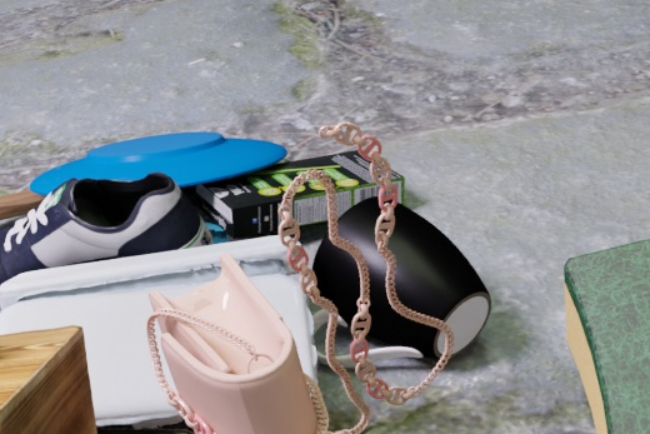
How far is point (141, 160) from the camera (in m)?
0.980
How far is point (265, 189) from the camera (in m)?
0.917
